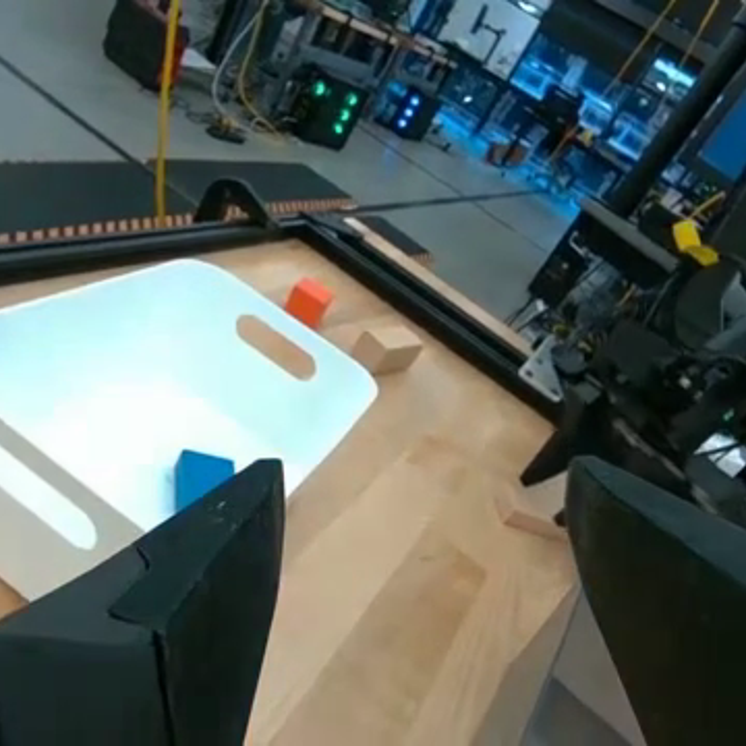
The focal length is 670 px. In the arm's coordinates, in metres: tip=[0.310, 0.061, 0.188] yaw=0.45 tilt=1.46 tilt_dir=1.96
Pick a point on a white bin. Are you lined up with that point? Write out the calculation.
White bin: at (135, 423)
Where the gripper would land, going straight down: below the image
Gap right in the image ≈ -0.058 m
Gap up in the image ≈ 0.232 m
Image right, in the arm's axes = (cos(yaw), sin(yaw)) = (cos(0.45), sin(0.45)) = (0.900, 0.435)
Image up, in the arm's axes = (-sin(yaw), cos(yaw)) = (-0.435, 0.900)
Move = gap right × image right + gap up × image up = -0.058 × (0.900, 0.435) + 0.232 × (-0.435, 0.900) = (-0.153, 0.184) m
Goal = tip + move = (0.310, 0.061) + (-0.153, 0.184) = (0.157, 0.245) m
Length of the move = √((-0.153)² + 0.184²) = 0.239 m
Lined up (within 0.02 m)? 0.239 ≥ 0.02, so no
